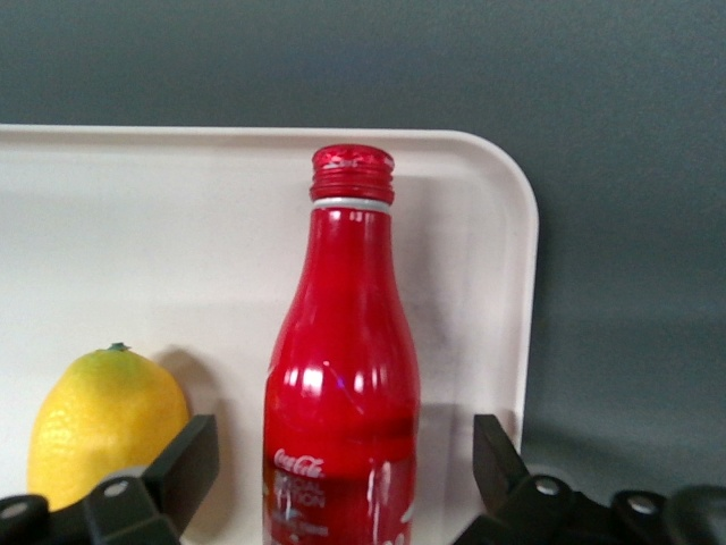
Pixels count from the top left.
pixel (463,292) depth value (cm) ... 17.0
distance camera to pixel (133,386) (cm) ... 15.2
Distance (pixel (117,22), pixel (307,418)) (cm) ... 20.1
pixel (693,459) depth value (cm) ... 15.5
Euclidean distance pixel (699,464) to pixel (463,292) (cm) ... 10.2
pixel (693,459) distance from pixel (39,522) (cm) ... 19.7
farther object (pixel (39,522) | pixel (117,22)) ... pixel (117,22)
